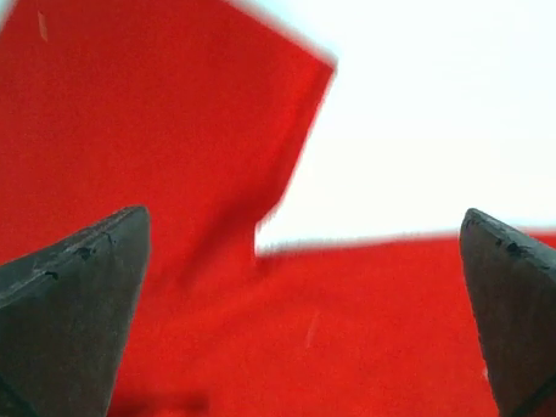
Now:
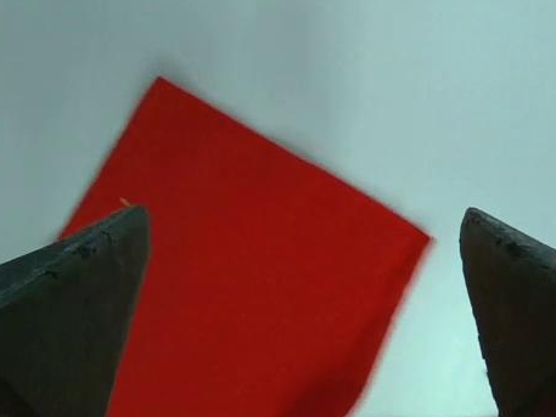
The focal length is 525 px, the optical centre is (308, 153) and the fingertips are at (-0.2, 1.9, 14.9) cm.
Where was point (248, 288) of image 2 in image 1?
[166, 116]
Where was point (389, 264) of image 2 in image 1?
[299, 95]
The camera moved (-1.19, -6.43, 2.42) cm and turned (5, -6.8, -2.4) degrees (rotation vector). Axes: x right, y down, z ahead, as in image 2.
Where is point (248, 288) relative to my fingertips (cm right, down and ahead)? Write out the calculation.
Same point in image 1: (166, 116)
Lens distortion: small
Without the rotation = (166, 116) rotated by (-5, 6.8, 2.4) degrees = (232, 158)
Disparity in y = 158 - 288 = -130 px
Pixels from centre = 158 - 153 = 5 px
Depth = (focal length * move down - pixels from centre * move ahead) / disparity = (525 * (-6.43) - 5 * 2.42) / (-130) = (-3375.75 - 12.1) / (-130) = -3387.85 / (-130) = 26.1 cm
Right of the camera = (x - centre x) * depth / focal length = (248 - 308) * 26.1 / 525 = -3.0 cm
Down from the camera = (y - centre y) * depth / focal length = (288 - 153) * 26.1 / 525 = 6.7 cm
From the fingertips = (right, down, depth) - fingertips = (-3.0, 6.7, 26.1) - (-0.2, 1.9, 14.9) = (-2.8, 4.8, 11.2) cm
Between the fingers? no
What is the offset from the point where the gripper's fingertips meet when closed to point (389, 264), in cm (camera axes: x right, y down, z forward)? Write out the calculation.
Same point in image 1: (299, 95)
Lens distortion: small
Without the rotation = (299, 95) rotated by (-5, 6.8, 2.4) degrees = (363, 142)
Disparity in y = 142 - 264 = -122 px
Pixels from centre = 142 - 153 = -11 px
Depth = (focal length * move down - pixels from centre * move ahead) / disparity = (525 * (-6.43) - (-11) * 2.42) / (-122) = (-3375.75 - (-26.62)) / (-122) = -3349.13 / (-122) = 27.5 cm
Right of the camera = (x - centre x) * depth / focal length = (389 - 308) * 27.5 / 525 = 4.2 cm
Down from the camera = (y - centre y) * depth / focal length = (264 - 153) * 27.5 / 525 = 5.8 cm
From the fingertips = (right, down, depth) - fingertips = (4.2, 5.8, 27.5) - (-0.2, 1.9, 14.9) = (4.4, 3.9, 12.6) cm
Between the fingers? no
